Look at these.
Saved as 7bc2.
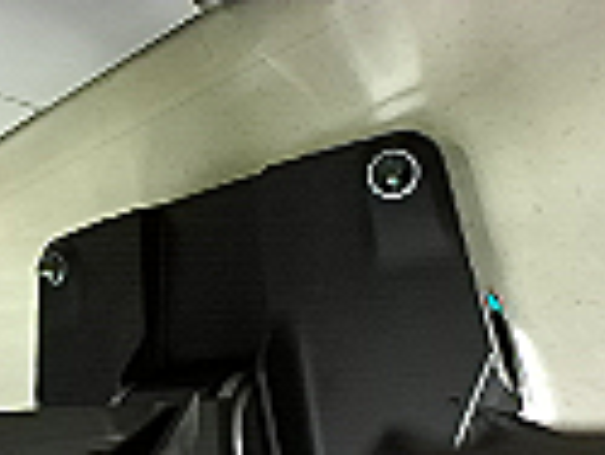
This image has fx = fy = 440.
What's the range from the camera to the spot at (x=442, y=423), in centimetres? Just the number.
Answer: 42.8
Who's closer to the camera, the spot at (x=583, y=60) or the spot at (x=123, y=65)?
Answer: spot at (x=583, y=60)
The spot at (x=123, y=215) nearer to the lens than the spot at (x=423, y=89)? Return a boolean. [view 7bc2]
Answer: true
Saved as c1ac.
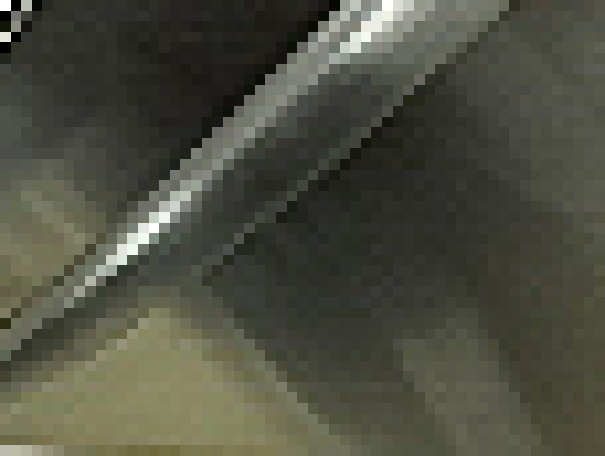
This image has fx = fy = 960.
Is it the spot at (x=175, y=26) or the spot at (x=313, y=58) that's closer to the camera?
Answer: spot at (x=313, y=58)
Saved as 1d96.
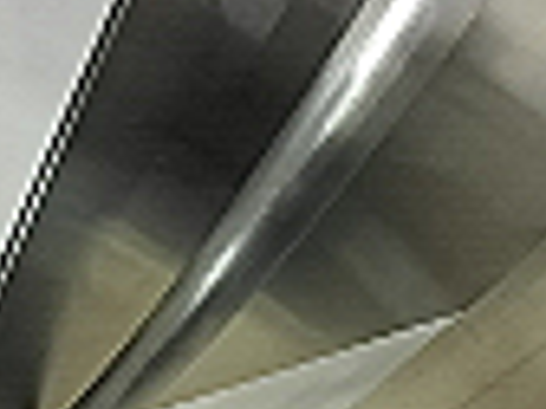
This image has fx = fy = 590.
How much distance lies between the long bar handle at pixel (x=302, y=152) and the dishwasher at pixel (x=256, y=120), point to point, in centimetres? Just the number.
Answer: 7.1
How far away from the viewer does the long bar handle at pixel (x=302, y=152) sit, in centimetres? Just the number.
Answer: 16.7
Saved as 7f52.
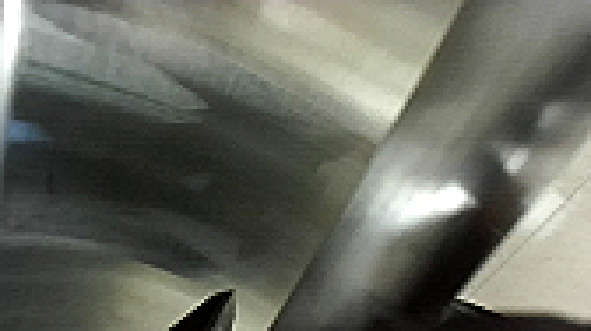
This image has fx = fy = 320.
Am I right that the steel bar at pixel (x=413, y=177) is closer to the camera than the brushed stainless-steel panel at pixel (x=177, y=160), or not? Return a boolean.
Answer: true
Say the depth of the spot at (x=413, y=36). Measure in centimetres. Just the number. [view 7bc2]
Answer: 76.4
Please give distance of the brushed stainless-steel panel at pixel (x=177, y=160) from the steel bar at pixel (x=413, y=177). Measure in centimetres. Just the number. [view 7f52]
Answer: 10.1
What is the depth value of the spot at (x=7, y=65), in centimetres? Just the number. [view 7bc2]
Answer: 82.4
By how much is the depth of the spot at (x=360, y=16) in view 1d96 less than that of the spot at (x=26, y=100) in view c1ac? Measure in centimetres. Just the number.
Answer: 13.1
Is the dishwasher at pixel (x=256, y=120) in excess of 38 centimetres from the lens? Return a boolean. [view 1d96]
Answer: false
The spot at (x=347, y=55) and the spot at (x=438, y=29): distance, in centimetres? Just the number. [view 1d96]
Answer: 2.4
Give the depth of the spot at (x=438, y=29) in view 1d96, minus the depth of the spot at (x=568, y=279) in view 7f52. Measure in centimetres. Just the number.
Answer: -54.4
